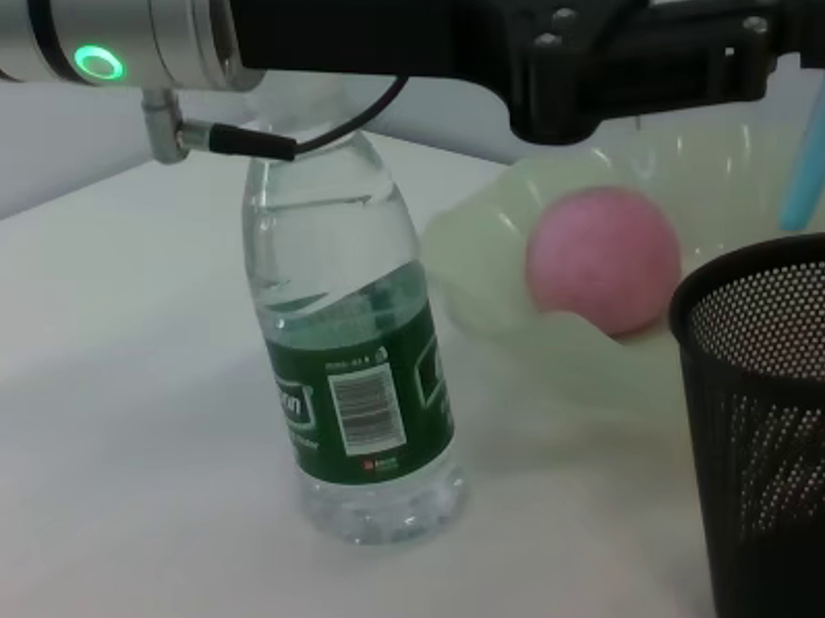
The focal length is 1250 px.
Need the closer of the peach and the bottle to the camera. Answer: the bottle
Give your best guess for how wide the bottle is. Use cm. Roughly is fine. Answer: ~6 cm
